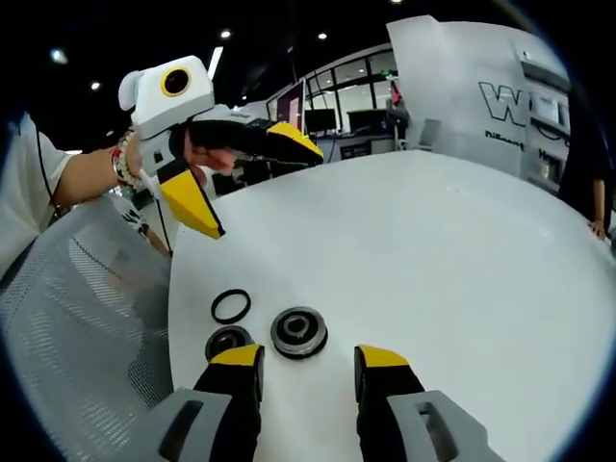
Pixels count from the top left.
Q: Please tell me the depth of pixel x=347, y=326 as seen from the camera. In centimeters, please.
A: Relative to the camera, pixel x=347, y=326 sits at a depth of 15.6 centimeters.
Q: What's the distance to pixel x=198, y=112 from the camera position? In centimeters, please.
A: The estimated depth of pixel x=198, y=112 from the camera is 13.7 centimeters.
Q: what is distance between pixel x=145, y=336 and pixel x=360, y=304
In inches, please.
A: The Euclidean distance from pixel x=145, y=336 to pixel x=360, y=304 measures 9.4 inches.
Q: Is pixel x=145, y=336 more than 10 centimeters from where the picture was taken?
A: yes
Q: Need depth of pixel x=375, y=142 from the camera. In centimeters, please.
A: Pixel x=375, y=142 sits 201.6 centimeters from the camera.
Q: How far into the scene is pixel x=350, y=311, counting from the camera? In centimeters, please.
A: Pixel x=350, y=311 appears at a camera distance of 16.9 centimeters.
